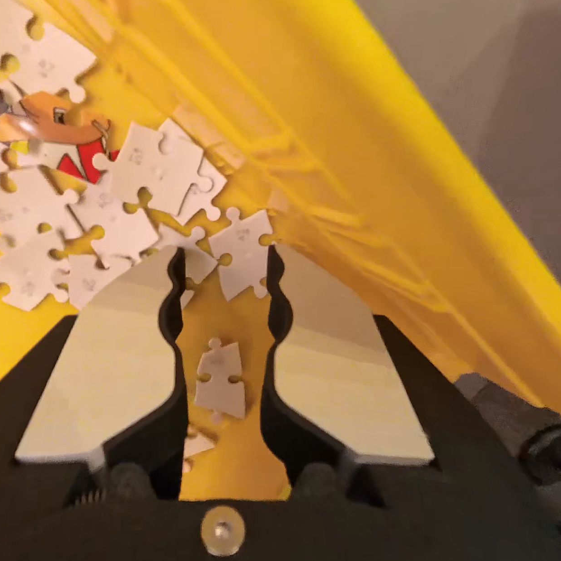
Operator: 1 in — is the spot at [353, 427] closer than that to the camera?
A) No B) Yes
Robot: A)
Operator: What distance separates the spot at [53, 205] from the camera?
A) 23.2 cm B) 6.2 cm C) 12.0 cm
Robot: C)
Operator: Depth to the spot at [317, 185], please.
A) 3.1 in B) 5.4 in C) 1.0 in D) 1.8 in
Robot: A)
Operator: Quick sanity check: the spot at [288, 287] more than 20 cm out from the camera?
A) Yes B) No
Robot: B)
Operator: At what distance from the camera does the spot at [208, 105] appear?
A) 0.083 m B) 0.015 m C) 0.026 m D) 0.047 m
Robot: A)
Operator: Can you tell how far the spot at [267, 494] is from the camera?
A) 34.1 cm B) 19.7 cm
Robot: B)
